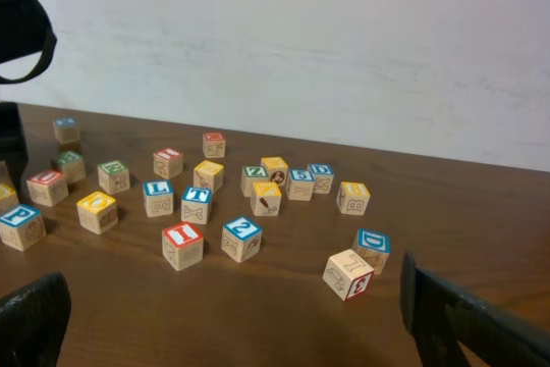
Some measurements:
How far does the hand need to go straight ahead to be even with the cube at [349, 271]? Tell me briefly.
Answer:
Roughly 166mm.
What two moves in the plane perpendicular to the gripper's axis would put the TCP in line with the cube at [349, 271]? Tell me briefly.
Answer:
You'd move 105mm right and 125mm down.
